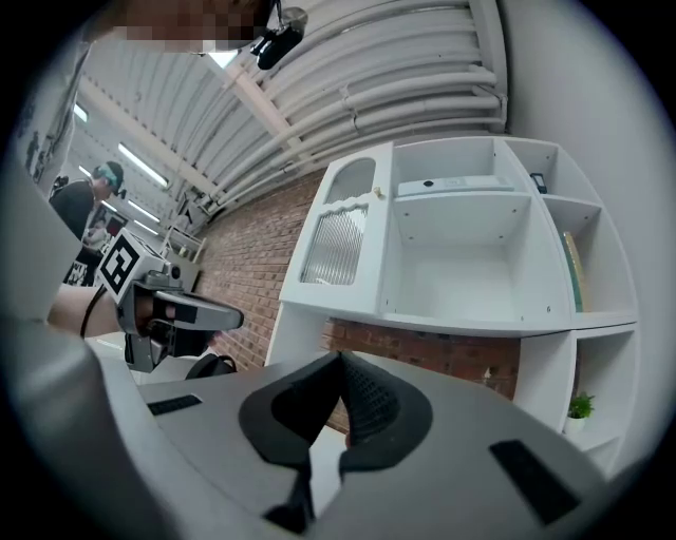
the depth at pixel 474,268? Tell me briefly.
Roughly 45.3 cm.
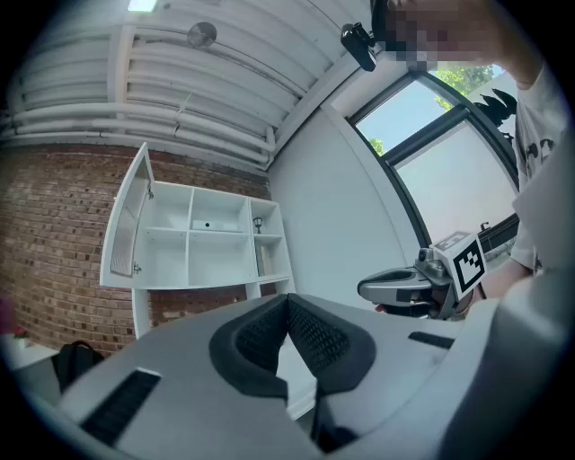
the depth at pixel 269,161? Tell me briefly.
Roughly 152.2 cm.
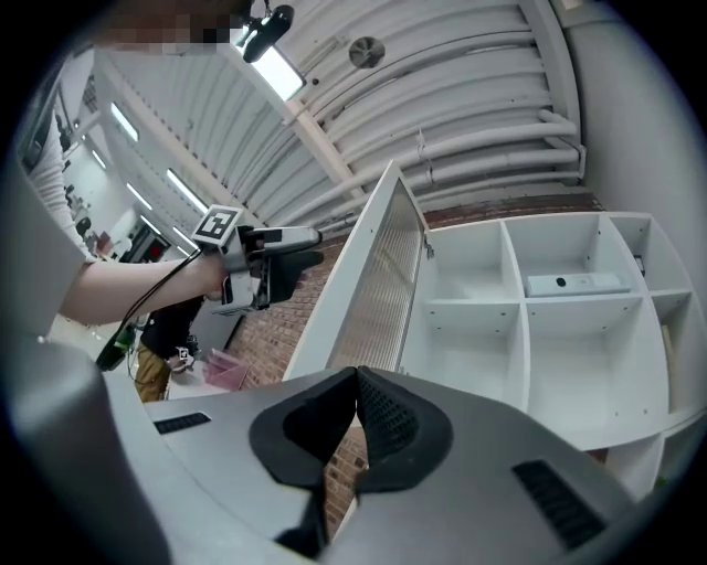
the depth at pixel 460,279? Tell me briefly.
Roughly 68.2 cm.
